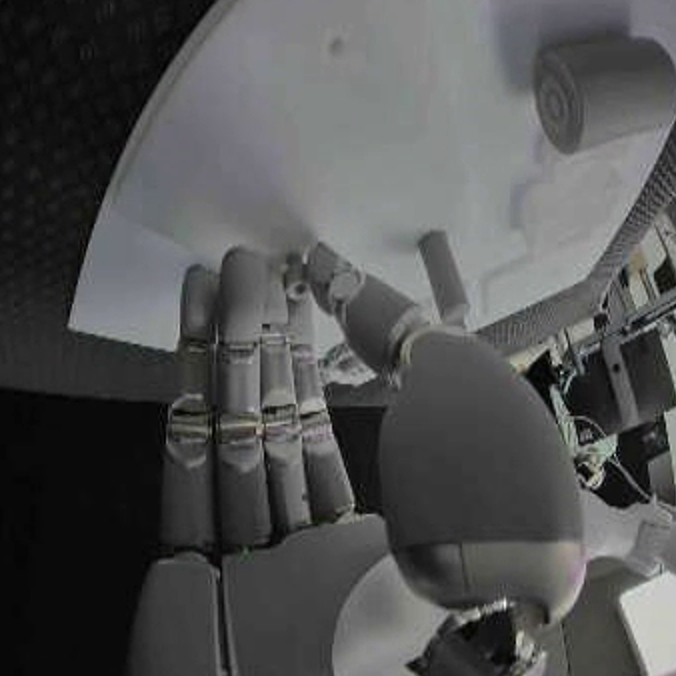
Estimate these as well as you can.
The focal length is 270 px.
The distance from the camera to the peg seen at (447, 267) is 12.2 cm.
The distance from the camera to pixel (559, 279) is 25.1 cm.
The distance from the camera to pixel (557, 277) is 24.1 cm.
